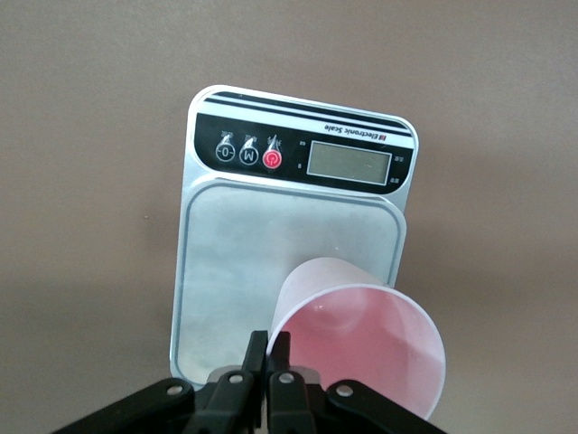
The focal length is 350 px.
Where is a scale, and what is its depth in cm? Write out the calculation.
Pixel: (293, 181)
Endpoints: (178, 233), (400, 254)
Size in pixels = sqrt((400 - 178)^2 + (254 - 233)^2) = 223 px
Real size: about 14.4 cm
Distance = focal length * real size / size in pixels = 350 * 14.4 / 223 = 22.6 cm
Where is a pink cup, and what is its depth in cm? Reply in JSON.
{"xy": [356, 329], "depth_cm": 21.5}
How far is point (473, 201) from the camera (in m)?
0.265
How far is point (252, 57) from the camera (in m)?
0.220
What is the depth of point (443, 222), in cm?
26.6
